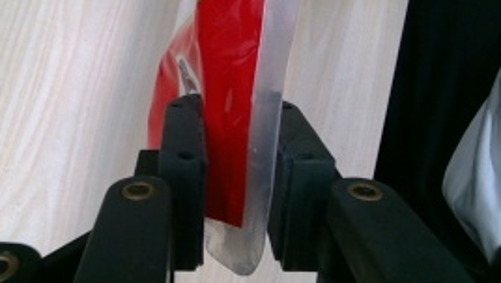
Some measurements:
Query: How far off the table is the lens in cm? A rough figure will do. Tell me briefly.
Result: The camera is at 31 cm.
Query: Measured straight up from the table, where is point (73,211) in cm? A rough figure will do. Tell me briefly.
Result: Its height is 0 cm.
